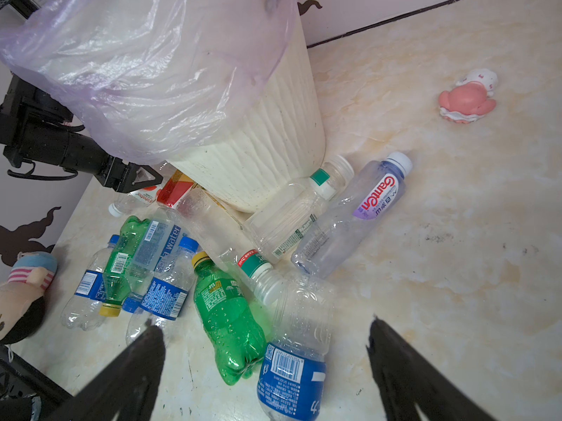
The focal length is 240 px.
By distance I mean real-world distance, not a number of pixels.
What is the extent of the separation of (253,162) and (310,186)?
0.295 ft

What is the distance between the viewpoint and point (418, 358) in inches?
3.11

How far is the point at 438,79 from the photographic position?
0.373 m

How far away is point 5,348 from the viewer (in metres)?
0.495

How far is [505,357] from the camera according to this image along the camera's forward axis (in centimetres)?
23.0

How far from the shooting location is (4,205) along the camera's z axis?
1.813 feet

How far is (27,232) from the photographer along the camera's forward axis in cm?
59.6

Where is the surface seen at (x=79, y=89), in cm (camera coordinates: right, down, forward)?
(-14.8, -8.3, 16.2)

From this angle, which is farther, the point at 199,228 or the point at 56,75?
the point at 199,228

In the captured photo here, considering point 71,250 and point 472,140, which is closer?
point 472,140

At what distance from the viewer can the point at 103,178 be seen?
39.1cm

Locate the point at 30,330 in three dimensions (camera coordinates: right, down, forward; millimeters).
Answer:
(-524, 234, 469)

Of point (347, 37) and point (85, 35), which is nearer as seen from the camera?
point (85, 35)

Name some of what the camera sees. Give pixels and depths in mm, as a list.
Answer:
- blue-labelled bottle (292,371): 231 mm
- bin (259,153): 270 mm

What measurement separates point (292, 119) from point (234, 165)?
0.083 m

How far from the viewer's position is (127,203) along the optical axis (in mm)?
558

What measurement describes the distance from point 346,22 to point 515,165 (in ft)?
1.405

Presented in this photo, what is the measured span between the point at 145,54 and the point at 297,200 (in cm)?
22.3
